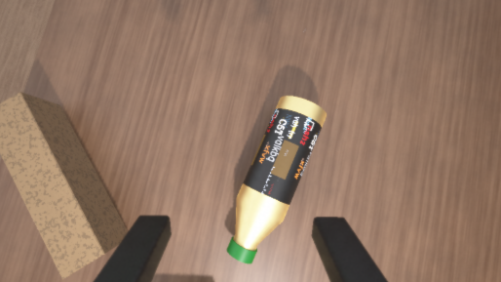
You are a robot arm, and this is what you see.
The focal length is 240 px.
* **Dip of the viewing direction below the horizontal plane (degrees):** 84
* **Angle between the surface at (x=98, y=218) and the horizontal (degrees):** 90
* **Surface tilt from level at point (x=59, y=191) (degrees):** 0
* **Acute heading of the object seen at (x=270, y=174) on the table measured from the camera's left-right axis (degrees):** 66
